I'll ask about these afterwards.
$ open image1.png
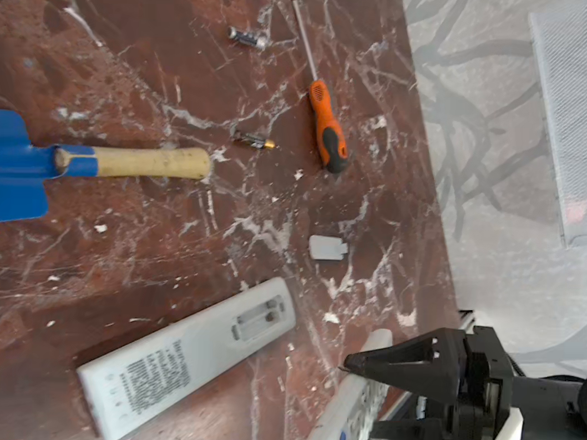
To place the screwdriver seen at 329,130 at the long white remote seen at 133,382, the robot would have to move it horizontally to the left in the image.
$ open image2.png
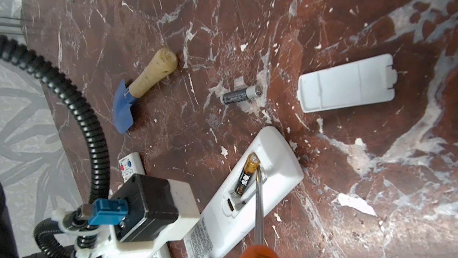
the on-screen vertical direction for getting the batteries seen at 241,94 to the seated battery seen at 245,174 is down
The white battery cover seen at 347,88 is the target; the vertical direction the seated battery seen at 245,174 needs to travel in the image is up.
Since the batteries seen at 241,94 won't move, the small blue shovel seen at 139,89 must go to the right in the image to meet it.
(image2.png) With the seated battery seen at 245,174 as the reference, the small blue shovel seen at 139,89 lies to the left in the picture.
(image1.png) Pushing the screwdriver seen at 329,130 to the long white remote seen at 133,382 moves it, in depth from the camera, closer
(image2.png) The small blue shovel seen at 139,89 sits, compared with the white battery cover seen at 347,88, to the left in the photo.
